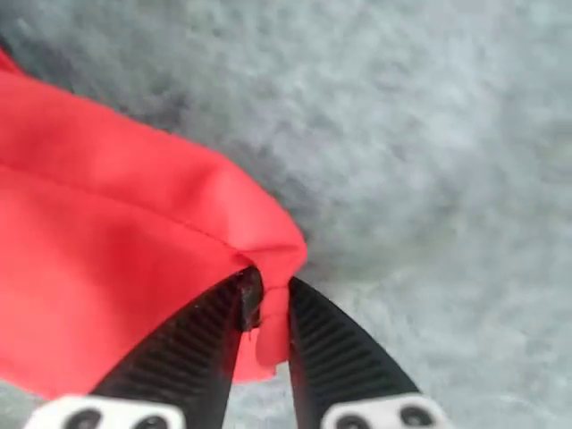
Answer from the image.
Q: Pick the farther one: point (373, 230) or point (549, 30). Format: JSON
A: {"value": "point (373, 230)"}
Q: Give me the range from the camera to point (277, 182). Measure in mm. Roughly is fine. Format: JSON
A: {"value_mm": 114}
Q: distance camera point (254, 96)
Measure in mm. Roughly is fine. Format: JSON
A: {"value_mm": 101}
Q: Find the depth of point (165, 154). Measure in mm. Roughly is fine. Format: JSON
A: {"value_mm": 106}
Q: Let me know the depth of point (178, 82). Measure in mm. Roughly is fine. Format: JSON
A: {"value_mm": 101}
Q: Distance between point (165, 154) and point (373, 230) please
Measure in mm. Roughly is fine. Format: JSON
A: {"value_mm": 63}
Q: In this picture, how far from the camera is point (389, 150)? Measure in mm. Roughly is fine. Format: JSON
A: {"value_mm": 106}
